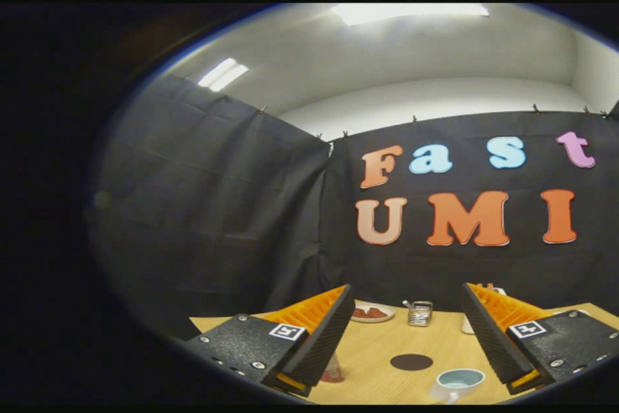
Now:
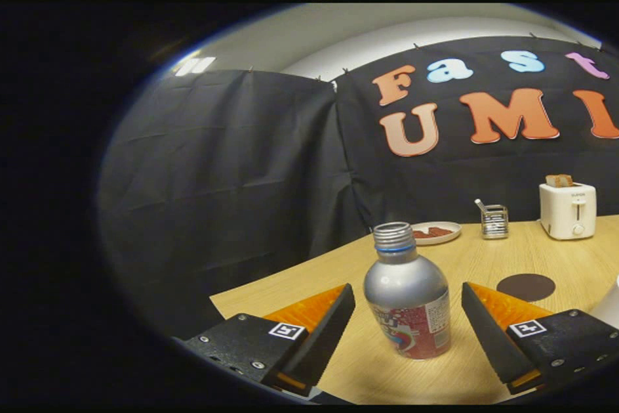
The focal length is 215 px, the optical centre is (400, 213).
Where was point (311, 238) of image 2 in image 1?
[272, 290]
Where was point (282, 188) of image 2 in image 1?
[257, 244]
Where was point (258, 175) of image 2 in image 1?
[239, 227]
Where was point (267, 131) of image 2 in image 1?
[256, 187]
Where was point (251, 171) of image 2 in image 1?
[234, 222]
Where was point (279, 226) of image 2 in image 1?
[247, 276]
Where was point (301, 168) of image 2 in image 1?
[278, 229]
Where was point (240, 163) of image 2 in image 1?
[227, 212]
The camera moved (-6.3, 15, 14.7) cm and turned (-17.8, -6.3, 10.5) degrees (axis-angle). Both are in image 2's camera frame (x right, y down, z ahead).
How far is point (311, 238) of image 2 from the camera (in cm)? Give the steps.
In image 1: (272, 290)
Lens distortion: too large to triangulate
Depth ≈ 115.2 cm
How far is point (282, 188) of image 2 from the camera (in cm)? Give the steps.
In image 1: (257, 244)
Lens distortion: too large to triangulate
Depth ≈ 101.2 cm
